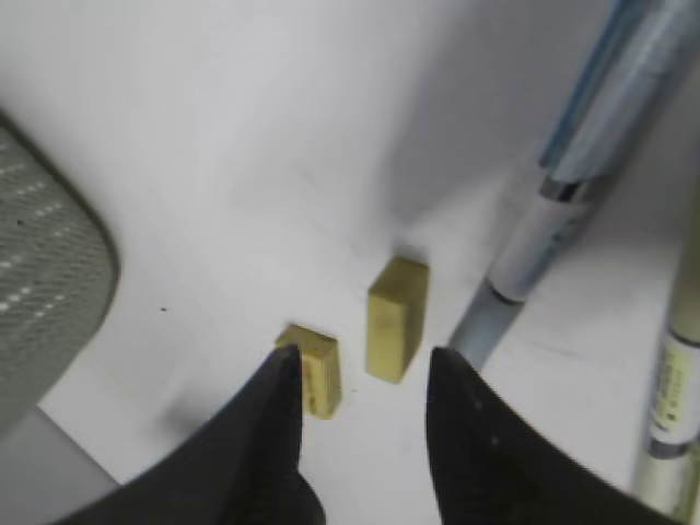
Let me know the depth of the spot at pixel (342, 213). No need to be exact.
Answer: 17 cm
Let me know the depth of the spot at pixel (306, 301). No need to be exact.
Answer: 21 cm
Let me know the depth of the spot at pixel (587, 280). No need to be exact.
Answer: 15 cm
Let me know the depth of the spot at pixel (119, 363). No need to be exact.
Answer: 31 cm
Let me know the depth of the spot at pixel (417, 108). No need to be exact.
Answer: 14 cm
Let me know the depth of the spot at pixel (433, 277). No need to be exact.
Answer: 17 cm
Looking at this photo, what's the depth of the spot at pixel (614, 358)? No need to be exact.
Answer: 15 cm
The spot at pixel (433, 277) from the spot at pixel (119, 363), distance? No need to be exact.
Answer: 22 cm
